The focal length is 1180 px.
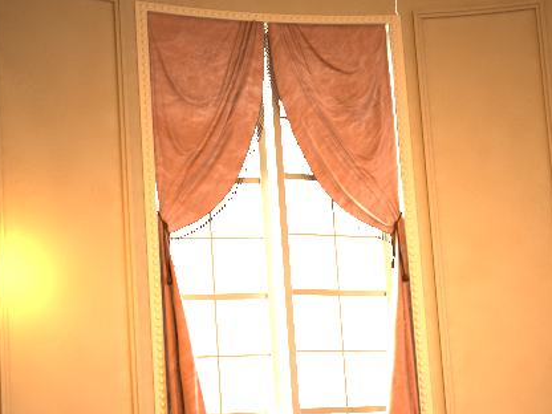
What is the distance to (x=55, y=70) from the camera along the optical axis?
19.0ft

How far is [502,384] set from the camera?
19.6 ft

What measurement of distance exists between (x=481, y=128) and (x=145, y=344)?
213 cm

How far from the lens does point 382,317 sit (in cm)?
628

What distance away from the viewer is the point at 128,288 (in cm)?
568

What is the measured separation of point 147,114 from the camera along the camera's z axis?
235 inches

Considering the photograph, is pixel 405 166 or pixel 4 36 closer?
pixel 4 36

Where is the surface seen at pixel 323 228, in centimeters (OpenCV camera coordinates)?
(25, 12, 627)

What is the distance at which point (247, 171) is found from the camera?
6.32 metres

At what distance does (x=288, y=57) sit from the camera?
6327mm

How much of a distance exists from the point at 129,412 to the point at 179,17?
6.73 feet

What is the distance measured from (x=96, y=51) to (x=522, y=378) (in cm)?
270

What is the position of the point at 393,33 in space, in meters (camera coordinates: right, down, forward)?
(0.63, -0.92, 6.43)

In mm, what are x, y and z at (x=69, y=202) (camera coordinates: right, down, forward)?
(-976, -17, 5646)

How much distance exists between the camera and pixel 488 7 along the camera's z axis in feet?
21.1

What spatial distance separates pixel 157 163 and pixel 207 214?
0.35 meters

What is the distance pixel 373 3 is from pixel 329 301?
1.63m

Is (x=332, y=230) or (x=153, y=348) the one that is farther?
(x=332, y=230)

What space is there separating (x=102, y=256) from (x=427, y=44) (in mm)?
2122

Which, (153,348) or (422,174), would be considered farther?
(422,174)

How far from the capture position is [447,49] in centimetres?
642
